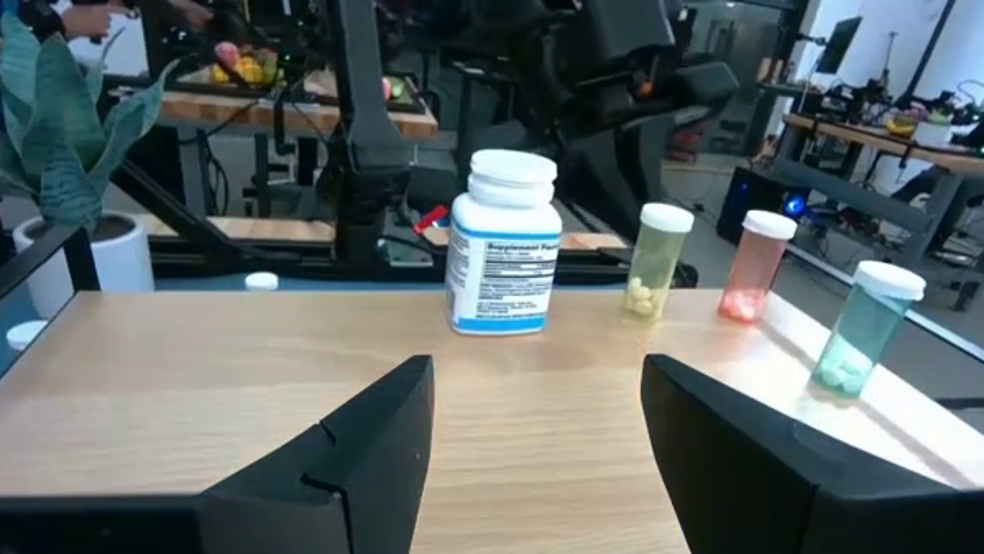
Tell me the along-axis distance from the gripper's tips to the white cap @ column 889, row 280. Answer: 12.8 centimetres forward.
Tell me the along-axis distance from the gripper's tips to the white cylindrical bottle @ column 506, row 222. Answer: 13.7 centimetres forward.
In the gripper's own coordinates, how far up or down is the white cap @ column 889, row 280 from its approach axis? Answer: Go 2.2 centimetres down.
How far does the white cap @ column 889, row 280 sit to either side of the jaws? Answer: Around 16.2 centimetres to the right.
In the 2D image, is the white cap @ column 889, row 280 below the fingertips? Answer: No.
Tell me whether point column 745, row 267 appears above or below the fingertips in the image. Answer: In the image, point column 745, row 267 is above the fingertips.
